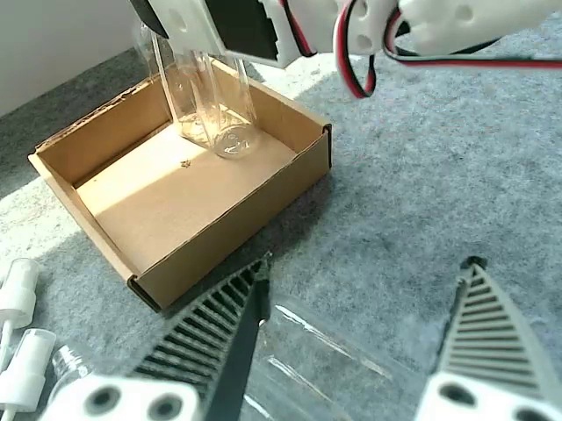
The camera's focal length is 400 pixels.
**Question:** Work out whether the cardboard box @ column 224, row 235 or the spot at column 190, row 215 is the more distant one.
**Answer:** The spot at column 190, row 215.

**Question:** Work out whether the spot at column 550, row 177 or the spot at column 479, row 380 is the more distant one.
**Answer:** The spot at column 550, row 177.

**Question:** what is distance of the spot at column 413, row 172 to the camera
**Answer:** Roughly 269 mm.

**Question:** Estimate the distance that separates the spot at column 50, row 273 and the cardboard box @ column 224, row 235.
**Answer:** Roughly 130 mm.

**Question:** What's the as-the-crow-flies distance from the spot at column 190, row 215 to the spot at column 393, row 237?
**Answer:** Roughly 137 mm.

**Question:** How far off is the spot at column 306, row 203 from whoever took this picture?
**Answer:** Roughly 268 mm.

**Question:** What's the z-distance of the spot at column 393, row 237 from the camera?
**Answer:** Roughly 242 mm.

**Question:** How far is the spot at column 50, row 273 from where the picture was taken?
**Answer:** Roughly 269 mm.

